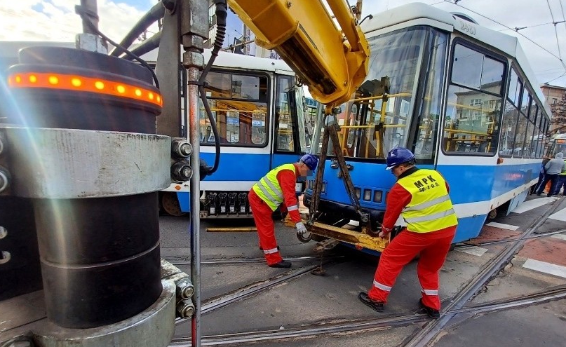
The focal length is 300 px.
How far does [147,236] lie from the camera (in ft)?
3.21

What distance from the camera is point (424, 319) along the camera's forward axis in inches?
124

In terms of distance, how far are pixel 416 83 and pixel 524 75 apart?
10.9ft

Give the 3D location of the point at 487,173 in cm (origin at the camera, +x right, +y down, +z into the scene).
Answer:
(311, 0, 461)

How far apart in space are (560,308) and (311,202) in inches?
123

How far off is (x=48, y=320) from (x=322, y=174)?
352cm

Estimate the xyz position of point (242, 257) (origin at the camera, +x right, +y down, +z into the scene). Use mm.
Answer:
(-614, 1269, 4496)

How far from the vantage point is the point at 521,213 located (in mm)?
8658

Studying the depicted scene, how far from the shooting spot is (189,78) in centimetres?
118

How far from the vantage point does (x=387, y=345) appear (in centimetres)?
273

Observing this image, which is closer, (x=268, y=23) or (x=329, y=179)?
(x=268, y=23)

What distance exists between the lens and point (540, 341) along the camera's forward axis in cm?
288

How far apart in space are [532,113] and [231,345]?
28.3 feet

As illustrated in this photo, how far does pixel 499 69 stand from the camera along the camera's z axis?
14.8 ft

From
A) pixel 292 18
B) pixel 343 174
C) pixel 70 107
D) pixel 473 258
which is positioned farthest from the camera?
pixel 473 258

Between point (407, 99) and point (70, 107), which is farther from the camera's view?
point (407, 99)

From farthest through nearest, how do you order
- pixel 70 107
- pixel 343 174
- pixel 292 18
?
pixel 343 174, pixel 292 18, pixel 70 107

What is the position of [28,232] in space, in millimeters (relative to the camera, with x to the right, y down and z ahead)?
(-771, 179, 896)

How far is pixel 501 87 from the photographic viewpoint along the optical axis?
4631 millimetres

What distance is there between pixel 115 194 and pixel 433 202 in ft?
10.0

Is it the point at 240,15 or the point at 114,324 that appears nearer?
the point at 114,324

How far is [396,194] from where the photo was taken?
10.4ft

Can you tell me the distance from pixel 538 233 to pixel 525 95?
9.85 feet
